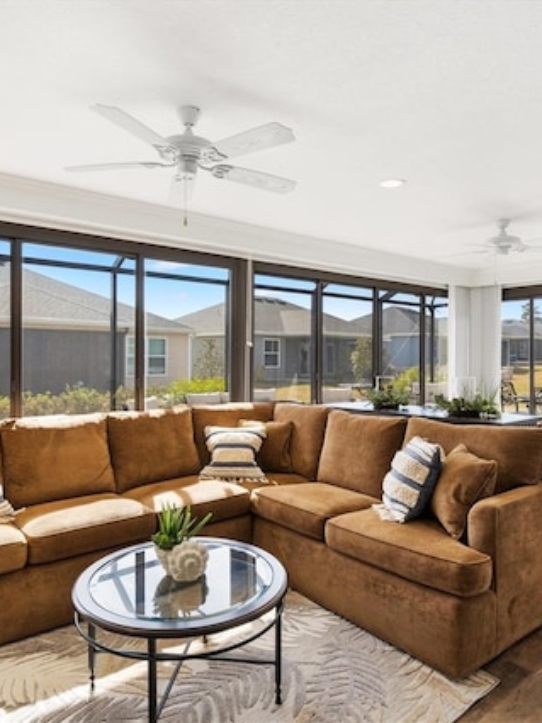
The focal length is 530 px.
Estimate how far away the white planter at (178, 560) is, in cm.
214.8
